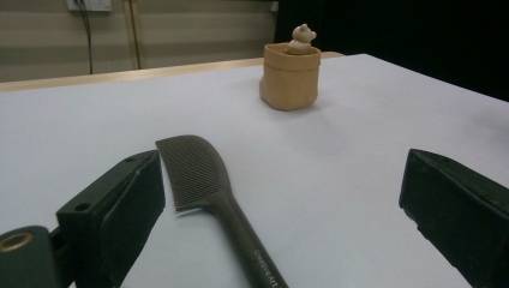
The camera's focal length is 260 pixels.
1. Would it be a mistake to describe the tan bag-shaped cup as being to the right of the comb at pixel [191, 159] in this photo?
No.
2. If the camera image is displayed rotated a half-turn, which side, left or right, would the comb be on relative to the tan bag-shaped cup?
Right.
